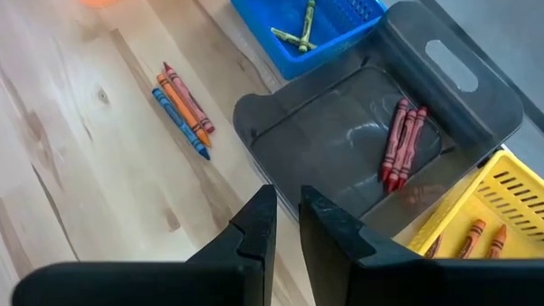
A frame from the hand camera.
How far is the grey bin at (471, 103) from me, looking through this camera?

Around 260 mm.

Please estimate how far the grey bin at (471, 103) lies from the point at (79, 213).

About 358 mm apart.

how far the point at (111, 126) from the point at (185, 195)

Best guess: 100 mm.

How far is the point at (25, 255) from me, looking through this camera?

I'd estimate 241 mm.

How far off is the point at (259, 226) from whoever took this picture?

It's roughly 73 mm from the lens.

What's the distance from my viewpoint to the point at (287, 286)?

251 mm, roughly.

distance camera the point at (79, 213)

The camera is 255 mm from the point at (79, 213).

The point at (111, 126) — depth?

Roughly 280 mm from the viewpoint.

